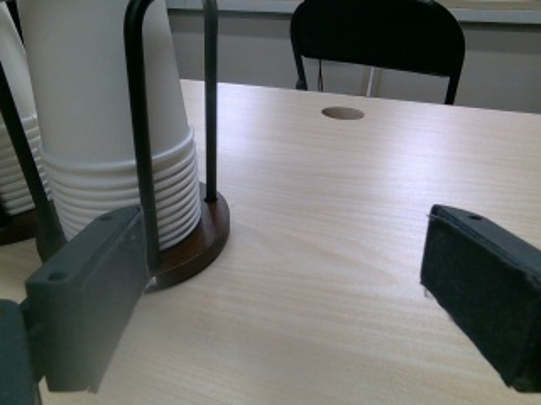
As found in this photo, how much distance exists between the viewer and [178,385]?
13.8 centimetres

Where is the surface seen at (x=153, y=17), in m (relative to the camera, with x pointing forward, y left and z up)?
(0.148, 0.048, 0.076)

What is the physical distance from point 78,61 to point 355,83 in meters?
1.488

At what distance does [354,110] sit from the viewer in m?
0.444

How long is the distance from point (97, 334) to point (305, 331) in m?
0.108

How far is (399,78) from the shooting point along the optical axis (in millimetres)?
1449

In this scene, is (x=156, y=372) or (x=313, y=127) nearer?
(x=156, y=372)

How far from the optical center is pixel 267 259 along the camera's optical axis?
0.668 feet

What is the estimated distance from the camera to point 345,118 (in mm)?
415

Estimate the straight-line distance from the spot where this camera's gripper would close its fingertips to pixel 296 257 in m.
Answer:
0.097

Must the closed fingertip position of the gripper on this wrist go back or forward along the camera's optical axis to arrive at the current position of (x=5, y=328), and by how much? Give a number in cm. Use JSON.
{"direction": "back", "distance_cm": 5.8}

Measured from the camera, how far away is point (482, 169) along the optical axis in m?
0.314

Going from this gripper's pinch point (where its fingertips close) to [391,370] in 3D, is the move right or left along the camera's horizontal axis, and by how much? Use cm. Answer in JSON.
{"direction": "right", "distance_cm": 4.5}

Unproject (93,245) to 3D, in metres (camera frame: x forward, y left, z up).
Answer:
(0.076, 0.038, -0.009)

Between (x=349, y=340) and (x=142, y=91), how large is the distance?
5.23 inches

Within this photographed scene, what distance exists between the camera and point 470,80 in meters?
1.371

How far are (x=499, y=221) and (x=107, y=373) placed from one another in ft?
0.801

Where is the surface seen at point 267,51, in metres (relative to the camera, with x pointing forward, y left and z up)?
(1.512, 0.012, 0.623)

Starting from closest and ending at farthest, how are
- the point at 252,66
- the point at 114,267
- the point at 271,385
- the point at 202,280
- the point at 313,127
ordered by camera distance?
the point at 114,267
the point at 271,385
the point at 202,280
the point at 313,127
the point at 252,66

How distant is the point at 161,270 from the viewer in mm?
175

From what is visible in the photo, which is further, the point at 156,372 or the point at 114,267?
the point at 156,372

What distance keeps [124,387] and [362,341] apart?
0.322 feet

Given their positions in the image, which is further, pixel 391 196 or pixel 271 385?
pixel 391 196

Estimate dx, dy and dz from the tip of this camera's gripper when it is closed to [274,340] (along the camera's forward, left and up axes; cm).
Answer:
(4.6, 0.2, -5.3)

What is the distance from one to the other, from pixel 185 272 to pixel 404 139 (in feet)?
0.892

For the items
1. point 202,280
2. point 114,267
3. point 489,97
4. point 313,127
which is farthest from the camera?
point 489,97

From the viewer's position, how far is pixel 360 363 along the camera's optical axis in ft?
0.494
